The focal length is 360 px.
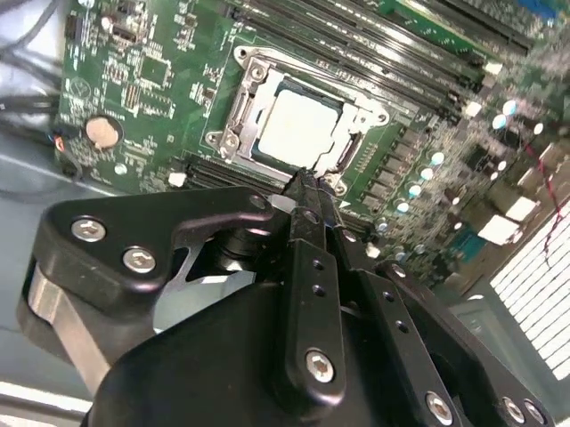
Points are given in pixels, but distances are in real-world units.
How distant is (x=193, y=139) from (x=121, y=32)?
7.1 cm

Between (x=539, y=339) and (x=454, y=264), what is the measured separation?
3.13 inches

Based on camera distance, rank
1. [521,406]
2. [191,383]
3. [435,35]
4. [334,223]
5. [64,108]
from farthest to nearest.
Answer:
1. [64,108]
2. [435,35]
3. [334,223]
4. [521,406]
5. [191,383]

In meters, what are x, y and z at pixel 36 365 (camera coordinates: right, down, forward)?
(-0.095, 0.059, 0.134)

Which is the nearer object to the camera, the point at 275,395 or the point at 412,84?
the point at 275,395

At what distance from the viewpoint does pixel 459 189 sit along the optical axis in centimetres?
24.8

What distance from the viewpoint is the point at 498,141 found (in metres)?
0.229

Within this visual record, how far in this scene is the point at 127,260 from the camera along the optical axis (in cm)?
6.8

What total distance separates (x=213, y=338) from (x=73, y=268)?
0.094 feet

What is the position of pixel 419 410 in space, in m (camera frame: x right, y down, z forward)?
(0.024, 0.035, 0.062)

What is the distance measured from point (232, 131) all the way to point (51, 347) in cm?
16.8

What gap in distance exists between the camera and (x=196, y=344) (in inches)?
2.46

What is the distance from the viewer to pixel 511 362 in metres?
0.199

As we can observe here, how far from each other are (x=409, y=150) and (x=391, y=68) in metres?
0.053

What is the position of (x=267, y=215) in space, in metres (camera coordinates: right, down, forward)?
(-0.005, 0.001, 0.107)

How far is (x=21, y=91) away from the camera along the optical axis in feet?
0.763

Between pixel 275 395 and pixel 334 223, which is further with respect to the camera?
pixel 334 223

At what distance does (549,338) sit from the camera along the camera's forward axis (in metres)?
0.194

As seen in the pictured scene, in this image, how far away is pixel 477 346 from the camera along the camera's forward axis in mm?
95

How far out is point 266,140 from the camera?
8.76 inches

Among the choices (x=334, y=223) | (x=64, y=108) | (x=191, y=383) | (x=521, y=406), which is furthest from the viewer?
(x=64, y=108)

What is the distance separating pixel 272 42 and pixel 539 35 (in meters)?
0.151

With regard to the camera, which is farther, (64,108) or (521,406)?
(64,108)
